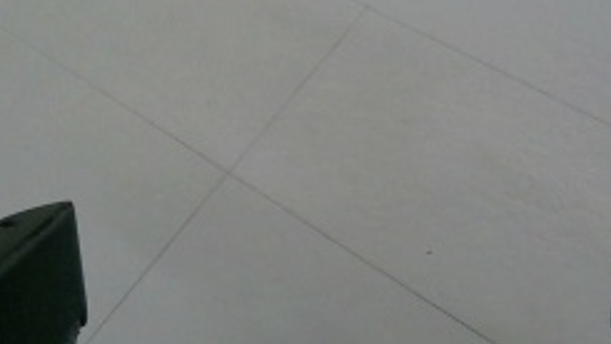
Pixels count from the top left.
Check: point (213, 180) nearer than 29 centimetres to camera? Return a boolean.
=> true
Check: point (150, 265) nearer than 10 centimetres to camera? Return a boolean.
=> false
Check: point (33, 51) nearer than 45 centimetres to camera? Return a boolean.
=> true
Check: point (48, 110) nearer than 50 centimetres to camera? Return a boolean.
=> true
Check: point (445, 113) nearer than 30 centimetres to camera? Return a boolean.
=> true
